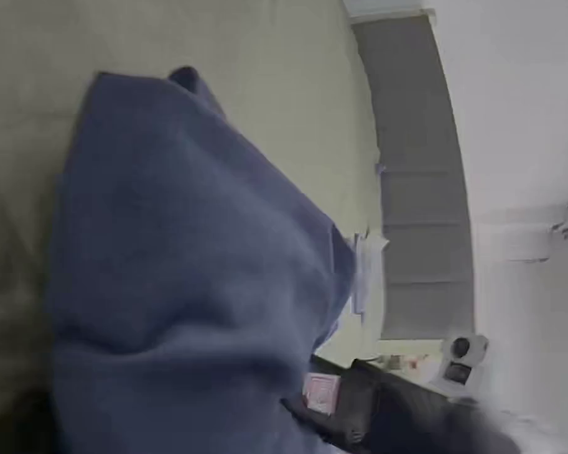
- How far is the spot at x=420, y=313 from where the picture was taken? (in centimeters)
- I'd say 92.7 centimeters.
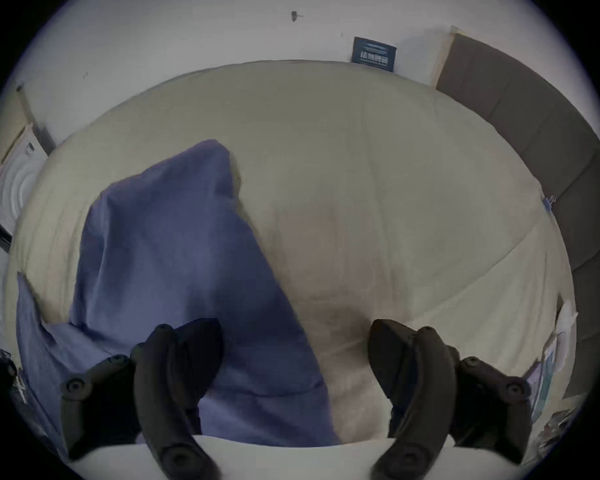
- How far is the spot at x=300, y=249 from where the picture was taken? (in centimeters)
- I'd say 11.9 centimeters.
